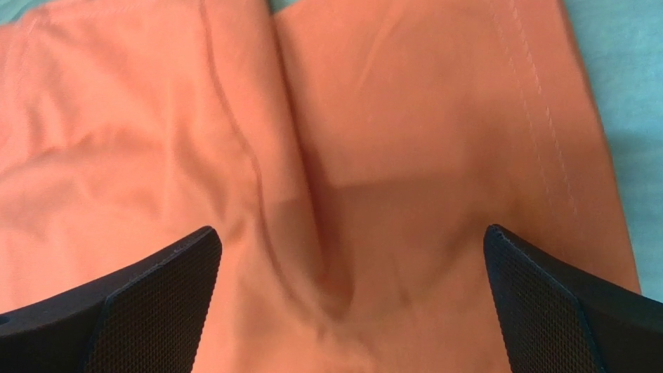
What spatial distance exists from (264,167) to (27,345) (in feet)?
0.38

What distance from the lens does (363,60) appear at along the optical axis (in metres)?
0.16

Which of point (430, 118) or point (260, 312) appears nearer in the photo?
point (430, 118)

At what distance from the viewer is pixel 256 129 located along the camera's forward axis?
0.18m

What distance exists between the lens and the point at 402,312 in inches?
6.53

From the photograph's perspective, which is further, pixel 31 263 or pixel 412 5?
pixel 31 263

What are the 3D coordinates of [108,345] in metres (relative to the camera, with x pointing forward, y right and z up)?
(0.090, -0.042, -0.030)

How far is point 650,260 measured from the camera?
13.5 cm

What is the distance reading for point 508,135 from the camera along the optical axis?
145 millimetres

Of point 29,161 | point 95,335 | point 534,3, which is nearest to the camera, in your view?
point 95,335

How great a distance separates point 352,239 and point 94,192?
0.433 feet

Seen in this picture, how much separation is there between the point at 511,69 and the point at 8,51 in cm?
24.5

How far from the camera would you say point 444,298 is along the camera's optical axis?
0.16m

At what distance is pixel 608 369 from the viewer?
7.1 centimetres

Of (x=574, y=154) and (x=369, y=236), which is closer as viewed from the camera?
(x=574, y=154)

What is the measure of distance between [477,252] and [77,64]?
197 mm

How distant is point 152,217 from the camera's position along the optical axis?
0.21 m

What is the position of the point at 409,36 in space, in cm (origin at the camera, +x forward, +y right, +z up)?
(15.4, 2.7, 5.1)

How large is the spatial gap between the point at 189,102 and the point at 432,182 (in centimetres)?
10.6

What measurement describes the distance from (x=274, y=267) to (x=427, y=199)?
67mm

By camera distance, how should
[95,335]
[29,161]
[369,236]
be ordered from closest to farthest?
1. [95,335]
2. [369,236]
3. [29,161]

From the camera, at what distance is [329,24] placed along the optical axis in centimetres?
16.8

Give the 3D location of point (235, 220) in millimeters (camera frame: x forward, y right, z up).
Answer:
(189, -38, -14)
